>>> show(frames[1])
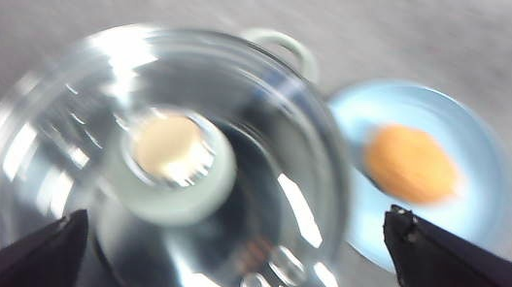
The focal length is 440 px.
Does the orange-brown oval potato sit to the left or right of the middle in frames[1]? right
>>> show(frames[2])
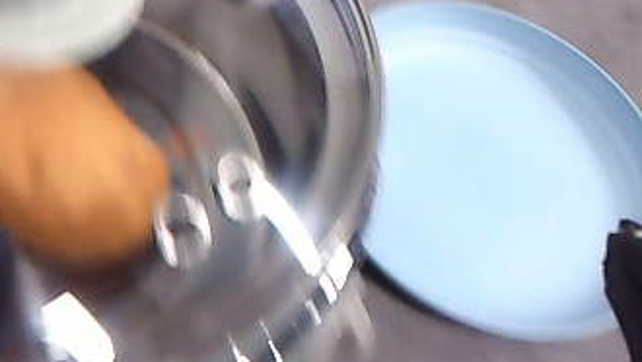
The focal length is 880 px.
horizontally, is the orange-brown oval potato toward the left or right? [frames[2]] left
